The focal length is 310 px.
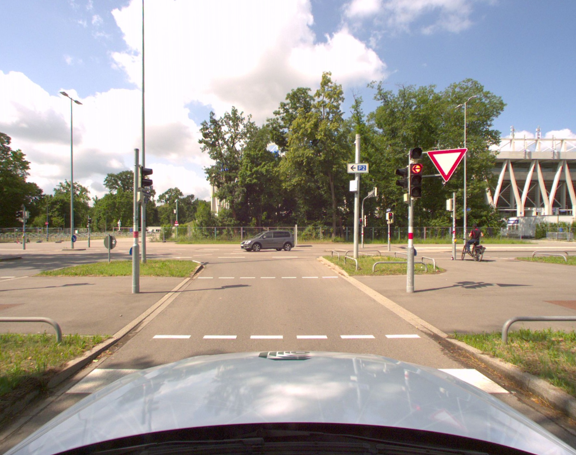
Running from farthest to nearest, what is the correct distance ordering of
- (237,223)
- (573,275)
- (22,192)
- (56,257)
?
(22,192) → (237,223) → (56,257) → (573,275)

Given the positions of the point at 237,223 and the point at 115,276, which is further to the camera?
the point at 237,223

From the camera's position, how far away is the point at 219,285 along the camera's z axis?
8740mm

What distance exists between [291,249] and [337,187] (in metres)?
20.6

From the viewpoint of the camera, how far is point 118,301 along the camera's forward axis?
6499mm

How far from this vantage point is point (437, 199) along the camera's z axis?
150 feet

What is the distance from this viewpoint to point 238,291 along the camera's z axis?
7.82 meters

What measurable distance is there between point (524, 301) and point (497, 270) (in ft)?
17.5

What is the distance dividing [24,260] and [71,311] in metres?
13.9

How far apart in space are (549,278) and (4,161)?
8370cm

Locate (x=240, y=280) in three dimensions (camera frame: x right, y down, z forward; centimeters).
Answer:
(-149, 163, 968)

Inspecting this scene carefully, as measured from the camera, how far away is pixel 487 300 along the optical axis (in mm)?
6793

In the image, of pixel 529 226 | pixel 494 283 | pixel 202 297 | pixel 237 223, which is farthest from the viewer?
pixel 529 226

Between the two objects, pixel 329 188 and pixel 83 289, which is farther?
pixel 329 188

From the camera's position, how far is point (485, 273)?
10499mm

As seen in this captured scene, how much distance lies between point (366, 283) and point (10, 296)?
8.79 m

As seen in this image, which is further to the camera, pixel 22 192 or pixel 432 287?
pixel 22 192

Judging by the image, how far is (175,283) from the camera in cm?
916

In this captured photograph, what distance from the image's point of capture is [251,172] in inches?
1820

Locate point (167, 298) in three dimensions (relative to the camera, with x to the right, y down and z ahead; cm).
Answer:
(-277, 162, 708)

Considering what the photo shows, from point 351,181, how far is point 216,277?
120ft

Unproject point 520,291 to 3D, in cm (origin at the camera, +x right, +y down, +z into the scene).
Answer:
(554, 152, 758)

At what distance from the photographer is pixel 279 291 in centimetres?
798
